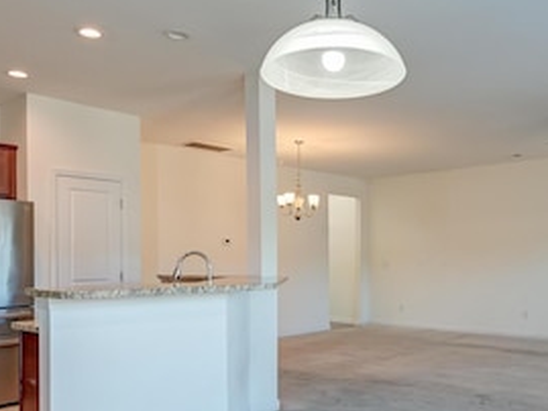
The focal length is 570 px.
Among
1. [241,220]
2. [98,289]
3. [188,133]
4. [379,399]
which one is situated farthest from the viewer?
[241,220]

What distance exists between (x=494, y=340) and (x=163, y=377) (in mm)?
6377

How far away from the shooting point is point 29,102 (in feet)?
18.5

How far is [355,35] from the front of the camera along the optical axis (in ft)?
6.26

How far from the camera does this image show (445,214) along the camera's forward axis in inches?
381

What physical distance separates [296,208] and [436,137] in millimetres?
2272

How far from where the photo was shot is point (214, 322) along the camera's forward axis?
3.25 meters

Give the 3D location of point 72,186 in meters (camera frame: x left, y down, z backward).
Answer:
(1.85, -0.15, -5.83)

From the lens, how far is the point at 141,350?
2944mm

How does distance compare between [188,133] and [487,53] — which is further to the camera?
[188,133]

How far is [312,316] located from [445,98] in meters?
5.12

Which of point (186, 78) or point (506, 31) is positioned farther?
point (186, 78)

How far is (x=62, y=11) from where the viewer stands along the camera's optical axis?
3.78 meters

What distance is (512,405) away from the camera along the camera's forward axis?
4410 mm

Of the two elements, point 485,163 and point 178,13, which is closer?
point 178,13

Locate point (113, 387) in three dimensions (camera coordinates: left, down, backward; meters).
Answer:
(0.75, 0.89, -2.83)

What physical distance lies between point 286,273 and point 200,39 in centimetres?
547

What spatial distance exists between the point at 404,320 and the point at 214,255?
4.02 metres

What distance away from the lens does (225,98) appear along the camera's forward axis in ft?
18.3

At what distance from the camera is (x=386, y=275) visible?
414 inches

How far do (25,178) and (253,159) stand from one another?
2.18 meters

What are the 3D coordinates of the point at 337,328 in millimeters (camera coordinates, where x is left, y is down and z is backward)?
(-1146, 2184, -9825)

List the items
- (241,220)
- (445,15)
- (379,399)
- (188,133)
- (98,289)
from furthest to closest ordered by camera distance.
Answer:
(241,220) > (188,133) > (379,399) > (445,15) > (98,289)
